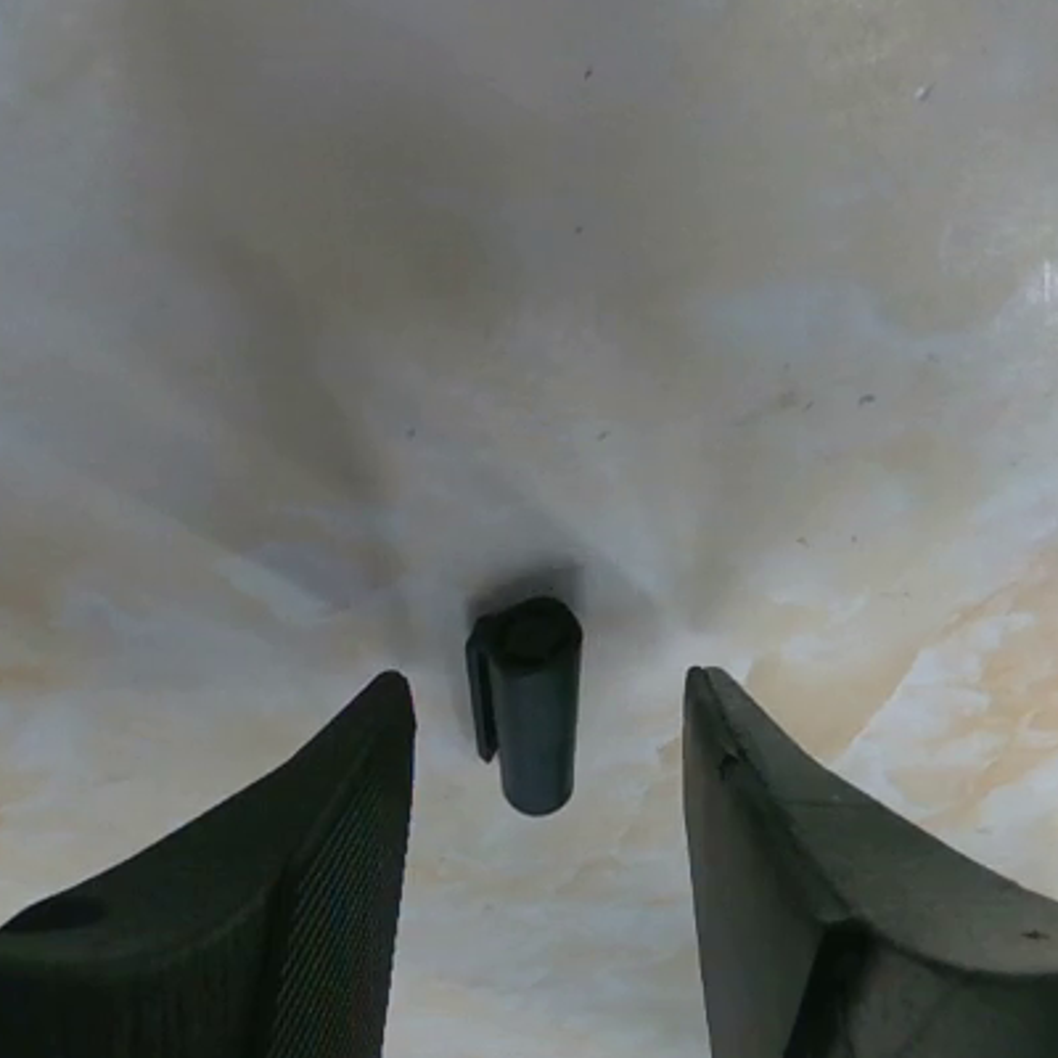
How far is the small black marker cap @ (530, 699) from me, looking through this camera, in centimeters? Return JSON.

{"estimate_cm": 14.5}

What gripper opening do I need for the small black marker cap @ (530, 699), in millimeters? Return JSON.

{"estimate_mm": 15}

